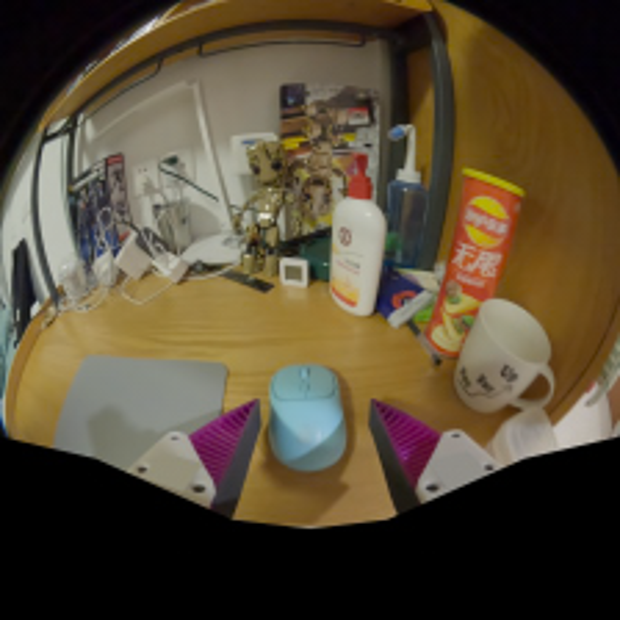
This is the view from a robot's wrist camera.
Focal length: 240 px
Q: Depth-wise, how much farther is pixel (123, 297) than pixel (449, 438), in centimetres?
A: 27.8 centimetres
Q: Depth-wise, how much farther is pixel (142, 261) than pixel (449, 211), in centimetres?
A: 9.6 centimetres
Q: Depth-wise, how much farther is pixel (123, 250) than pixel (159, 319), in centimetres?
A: 5.1 centimetres
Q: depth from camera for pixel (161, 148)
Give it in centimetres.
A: 38.1 centimetres
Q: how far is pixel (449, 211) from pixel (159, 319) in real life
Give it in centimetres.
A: 48.2 centimetres
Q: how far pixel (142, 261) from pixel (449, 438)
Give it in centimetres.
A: 55.2 centimetres
